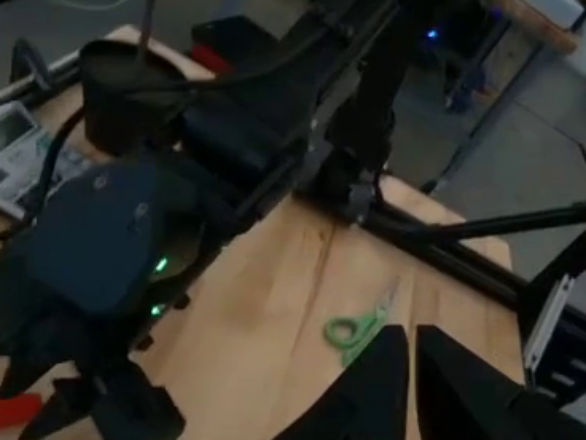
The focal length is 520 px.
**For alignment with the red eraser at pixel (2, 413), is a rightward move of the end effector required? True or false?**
false

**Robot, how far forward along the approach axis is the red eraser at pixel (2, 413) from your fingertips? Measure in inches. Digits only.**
8.8

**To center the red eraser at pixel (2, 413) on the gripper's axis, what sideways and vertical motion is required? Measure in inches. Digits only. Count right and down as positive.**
[-11.3, 7.1]

